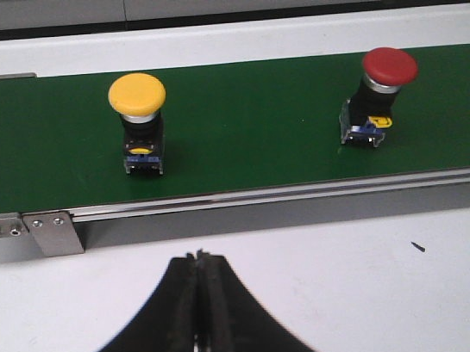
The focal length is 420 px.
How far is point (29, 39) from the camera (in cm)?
53.3
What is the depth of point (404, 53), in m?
0.316
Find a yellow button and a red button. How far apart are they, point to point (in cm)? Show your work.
Yellow button: pixel (137, 94), depth ≈ 28.4 cm
Red button: pixel (390, 66), depth ≈ 31.1 cm
Offset in the image plane ≈ 18.3 cm
Depth offset = 31.1 − 28.4 = 2.7 cm
Distance = √(offset in the image plane² + depth offset²) = √(18.3² + 2.7²) = 18.5 cm
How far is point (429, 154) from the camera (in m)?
0.350
